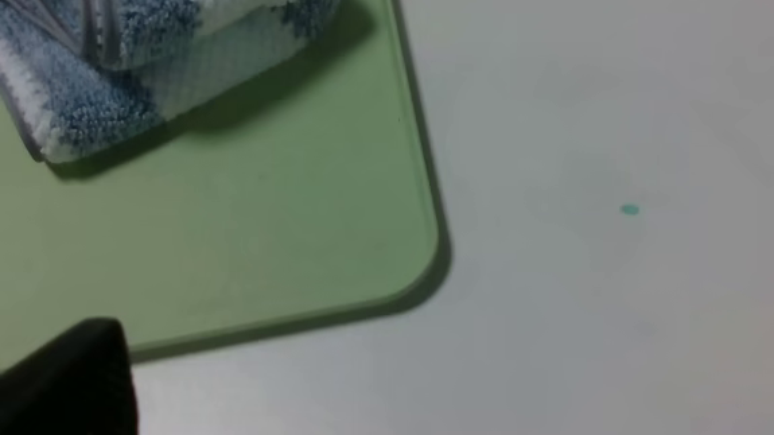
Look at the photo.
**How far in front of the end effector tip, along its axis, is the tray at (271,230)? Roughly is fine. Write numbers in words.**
twenty-five centimetres

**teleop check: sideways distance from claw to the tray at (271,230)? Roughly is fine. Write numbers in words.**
left by eight centimetres

